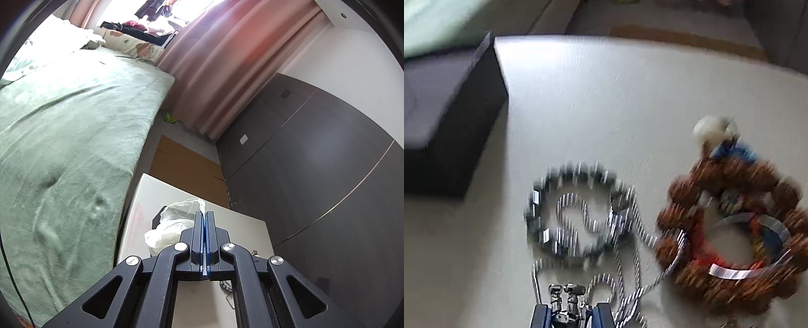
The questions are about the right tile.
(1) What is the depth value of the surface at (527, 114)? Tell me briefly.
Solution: 243 millimeters.
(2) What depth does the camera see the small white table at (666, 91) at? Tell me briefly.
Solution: Its depth is about 257 millimeters.
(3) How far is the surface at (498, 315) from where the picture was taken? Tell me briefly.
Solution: 142 millimeters.
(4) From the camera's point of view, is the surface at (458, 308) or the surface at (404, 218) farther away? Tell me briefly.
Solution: The surface at (404, 218), by depth.
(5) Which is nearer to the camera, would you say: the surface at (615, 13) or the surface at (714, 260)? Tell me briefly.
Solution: The surface at (714, 260).
